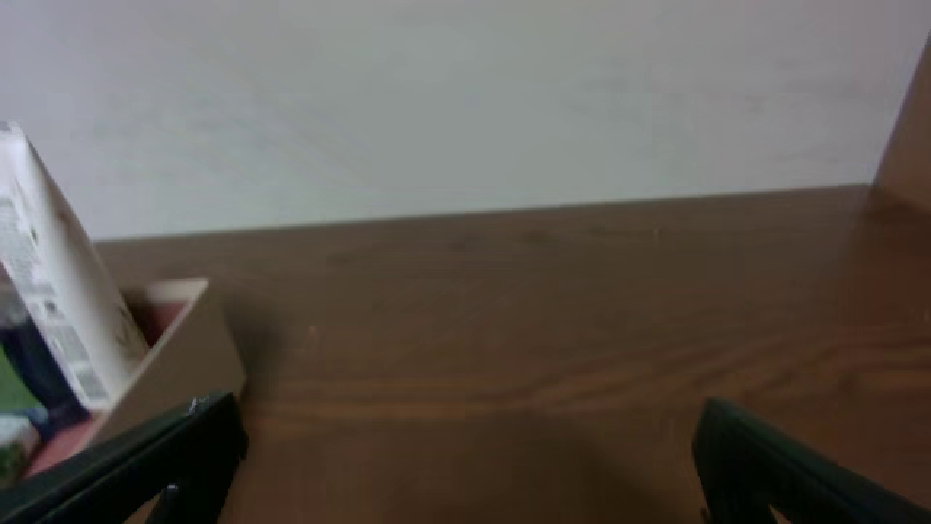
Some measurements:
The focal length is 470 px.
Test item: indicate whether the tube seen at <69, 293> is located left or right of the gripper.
Left

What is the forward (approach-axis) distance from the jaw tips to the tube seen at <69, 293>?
Around 16.7 cm

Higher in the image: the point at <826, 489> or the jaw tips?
The jaw tips

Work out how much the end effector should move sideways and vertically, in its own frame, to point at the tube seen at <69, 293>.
23.0 cm to the left / 6.0 cm down

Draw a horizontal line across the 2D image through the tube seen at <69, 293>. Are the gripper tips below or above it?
Below

